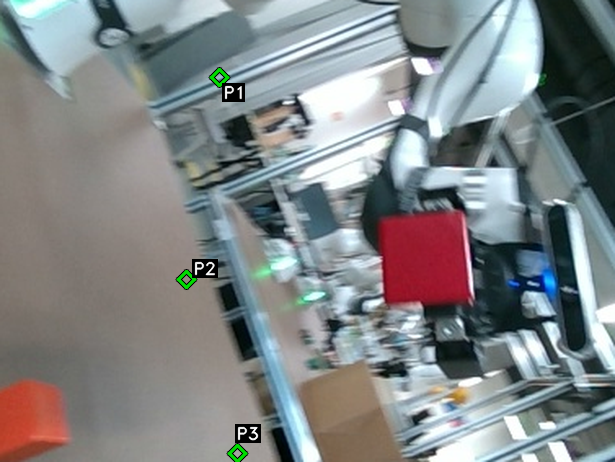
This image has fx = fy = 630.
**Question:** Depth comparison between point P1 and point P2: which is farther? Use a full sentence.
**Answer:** Of point P1 and point P2, the more remote from the camera is point P1.

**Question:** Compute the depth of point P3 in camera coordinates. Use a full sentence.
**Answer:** The picture puts point P3 at a depth of 1.21 m.

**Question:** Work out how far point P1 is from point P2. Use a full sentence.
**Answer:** Point P1 and point P2 sit about 0.62 m from each other.

